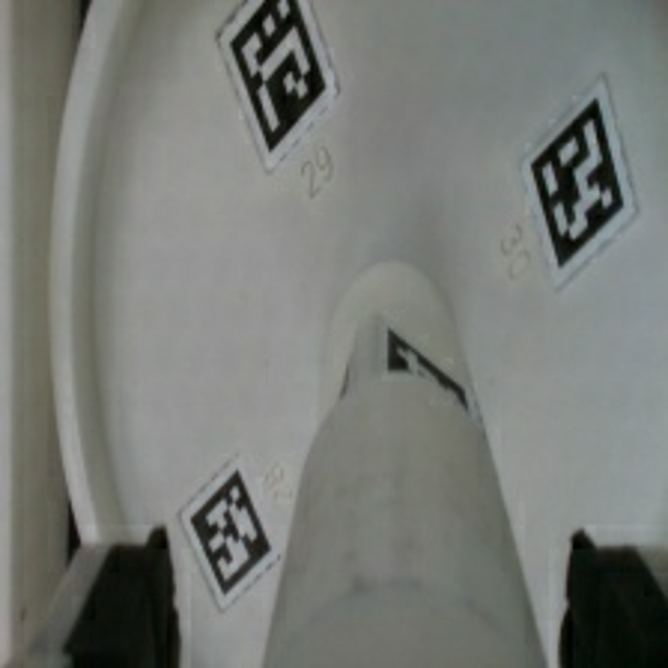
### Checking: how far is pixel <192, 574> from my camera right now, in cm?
~16.8 centimeters

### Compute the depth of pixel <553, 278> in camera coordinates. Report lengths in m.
~0.144 meters

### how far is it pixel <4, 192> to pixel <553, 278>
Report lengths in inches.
~6.1 inches

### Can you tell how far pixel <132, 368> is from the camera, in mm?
~156 millimeters

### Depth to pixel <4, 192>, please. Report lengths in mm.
~124 millimeters

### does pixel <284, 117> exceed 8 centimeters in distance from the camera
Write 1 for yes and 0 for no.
1

